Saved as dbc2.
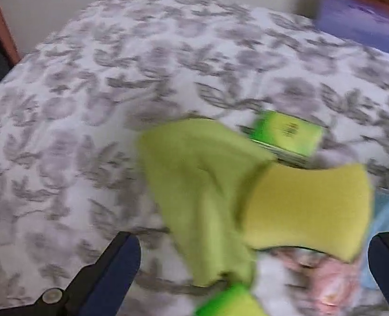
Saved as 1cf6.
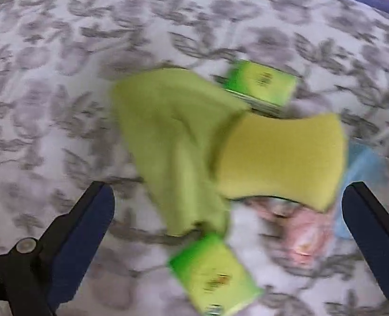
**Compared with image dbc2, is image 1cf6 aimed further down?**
Yes

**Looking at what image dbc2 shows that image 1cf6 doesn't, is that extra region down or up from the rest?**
Up

